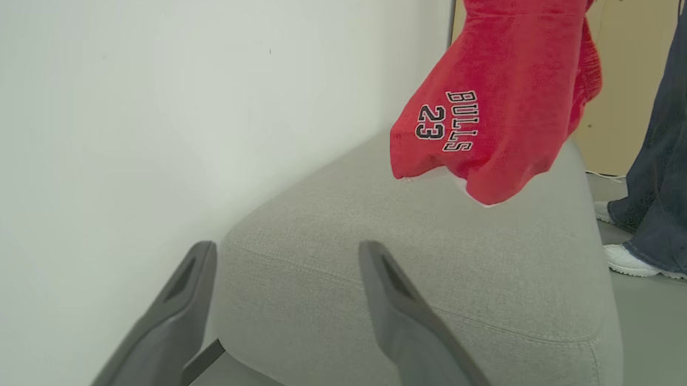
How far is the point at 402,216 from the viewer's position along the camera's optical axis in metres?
0.55

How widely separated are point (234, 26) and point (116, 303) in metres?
0.48

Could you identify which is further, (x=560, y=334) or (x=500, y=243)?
(x=500, y=243)

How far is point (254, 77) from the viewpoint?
658 mm

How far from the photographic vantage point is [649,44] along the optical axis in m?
1.52

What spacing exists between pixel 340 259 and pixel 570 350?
260 mm

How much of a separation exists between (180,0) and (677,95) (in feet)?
3.89

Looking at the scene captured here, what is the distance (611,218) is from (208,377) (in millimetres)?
1257

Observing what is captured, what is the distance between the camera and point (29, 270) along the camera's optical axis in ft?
1.24

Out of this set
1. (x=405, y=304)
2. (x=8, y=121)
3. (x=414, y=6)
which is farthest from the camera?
(x=414, y=6)

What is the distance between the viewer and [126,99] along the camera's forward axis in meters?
0.45

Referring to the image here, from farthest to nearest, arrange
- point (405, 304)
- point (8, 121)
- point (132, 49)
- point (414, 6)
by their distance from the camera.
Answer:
point (414, 6), point (132, 49), point (8, 121), point (405, 304)

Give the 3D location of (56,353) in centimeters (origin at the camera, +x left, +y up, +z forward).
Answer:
(38.0, -21.6, 42.2)

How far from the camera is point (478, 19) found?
322 millimetres

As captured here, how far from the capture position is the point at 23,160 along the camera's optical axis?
355mm

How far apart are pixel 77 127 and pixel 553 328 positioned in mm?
581

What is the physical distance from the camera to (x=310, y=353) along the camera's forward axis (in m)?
0.49

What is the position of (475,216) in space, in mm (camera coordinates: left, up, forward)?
(-189, -35, 550)

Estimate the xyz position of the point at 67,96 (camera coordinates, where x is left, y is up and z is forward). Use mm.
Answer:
(324, 115, 383)

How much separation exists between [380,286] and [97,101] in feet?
1.56

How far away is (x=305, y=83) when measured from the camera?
80.4 centimetres

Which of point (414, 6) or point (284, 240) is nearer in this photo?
point (284, 240)

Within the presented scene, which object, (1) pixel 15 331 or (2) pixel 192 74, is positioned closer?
(1) pixel 15 331
